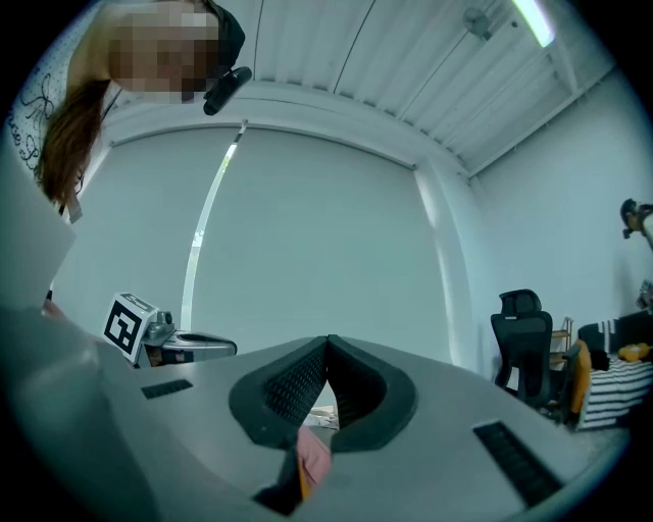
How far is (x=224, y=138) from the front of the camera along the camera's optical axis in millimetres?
895

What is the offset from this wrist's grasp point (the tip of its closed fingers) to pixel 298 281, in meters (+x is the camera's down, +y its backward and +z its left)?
(0.057, -0.673, 0.145)

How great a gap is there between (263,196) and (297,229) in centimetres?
30.4

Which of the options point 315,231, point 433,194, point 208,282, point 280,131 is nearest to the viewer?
point 208,282

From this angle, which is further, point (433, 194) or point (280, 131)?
point (433, 194)

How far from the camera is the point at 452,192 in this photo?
48.14 inches

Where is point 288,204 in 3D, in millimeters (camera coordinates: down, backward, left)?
(-340, -886, 241)

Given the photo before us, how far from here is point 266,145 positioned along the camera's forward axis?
3.195 feet

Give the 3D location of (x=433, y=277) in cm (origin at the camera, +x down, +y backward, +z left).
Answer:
(13.6, -108.1, -83.0)

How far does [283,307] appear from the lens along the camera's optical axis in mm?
723

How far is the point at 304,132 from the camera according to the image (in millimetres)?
1096

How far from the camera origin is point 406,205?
121.7cm

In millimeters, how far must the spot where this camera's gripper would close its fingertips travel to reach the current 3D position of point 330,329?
719

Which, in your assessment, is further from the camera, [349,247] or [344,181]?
[344,181]

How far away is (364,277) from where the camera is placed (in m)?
0.899

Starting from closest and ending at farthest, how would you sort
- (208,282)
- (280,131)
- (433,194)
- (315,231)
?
(208,282) → (315,231) → (280,131) → (433,194)

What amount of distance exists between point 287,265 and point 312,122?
48.81 inches

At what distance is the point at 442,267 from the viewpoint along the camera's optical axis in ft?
3.707

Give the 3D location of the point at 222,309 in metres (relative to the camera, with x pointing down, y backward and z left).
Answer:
(0.232, -0.634, 0.499)

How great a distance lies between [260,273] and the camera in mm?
735

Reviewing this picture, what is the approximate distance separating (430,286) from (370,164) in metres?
1.155

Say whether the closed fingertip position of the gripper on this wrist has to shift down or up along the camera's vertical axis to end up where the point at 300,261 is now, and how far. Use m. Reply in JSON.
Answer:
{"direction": "up", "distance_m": 0.048}

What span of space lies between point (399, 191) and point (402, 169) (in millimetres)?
380

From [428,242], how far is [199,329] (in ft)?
5.407

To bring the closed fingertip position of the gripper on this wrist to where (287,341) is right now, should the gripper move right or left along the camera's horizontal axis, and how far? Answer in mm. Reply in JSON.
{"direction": "left", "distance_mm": 190}

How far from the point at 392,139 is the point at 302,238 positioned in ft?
4.471

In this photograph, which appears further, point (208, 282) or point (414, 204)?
point (414, 204)
